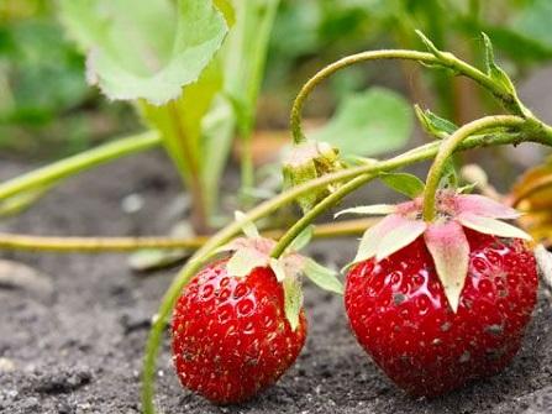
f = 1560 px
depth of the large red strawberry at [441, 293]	266 mm
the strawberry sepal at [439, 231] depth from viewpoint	266 mm
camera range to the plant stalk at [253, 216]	239 mm
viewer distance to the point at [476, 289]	267 mm
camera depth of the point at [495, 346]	272 mm
